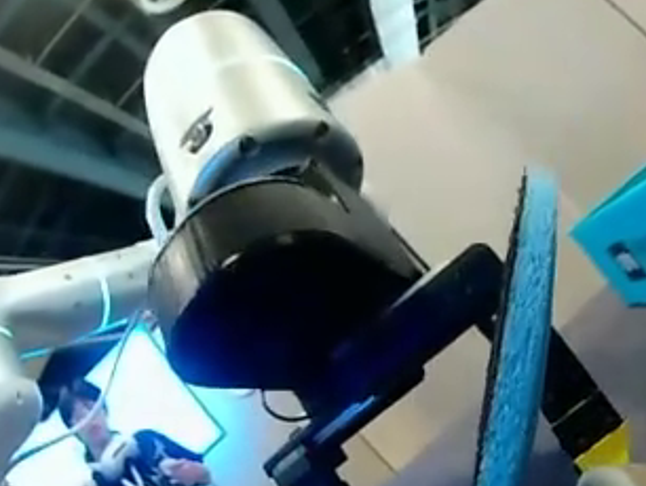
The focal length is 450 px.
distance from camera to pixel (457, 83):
177.6 cm.
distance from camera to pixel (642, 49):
142.3 cm.
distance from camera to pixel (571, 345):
58.9 cm.
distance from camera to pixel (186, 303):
11.2 cm.
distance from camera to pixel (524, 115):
165.9 cm.
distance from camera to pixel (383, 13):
542.5 cm.
